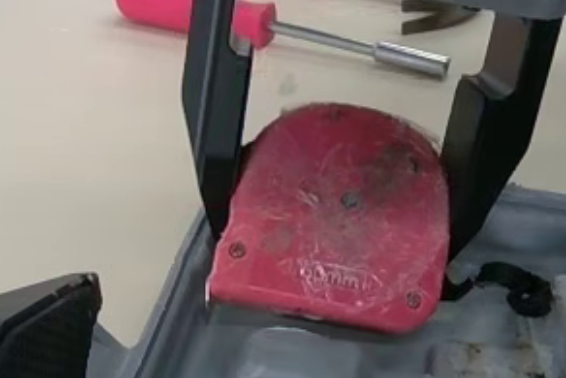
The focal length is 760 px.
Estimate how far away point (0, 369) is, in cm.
7.0
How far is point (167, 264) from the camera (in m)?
0.24
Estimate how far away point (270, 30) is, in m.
0.37
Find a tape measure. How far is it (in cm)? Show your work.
Location: (334, 216)
Endpoints: (233, 194), (449, 233)
Apparent size = sqrt((449 - 233)^2 + (233 - 194)^2) = 219 px
Actual size ≈ 5.5 cm
Distance from the camera = focal length * actual size / apparent size = 760 * 5.5 / 219 = 19.1 cm
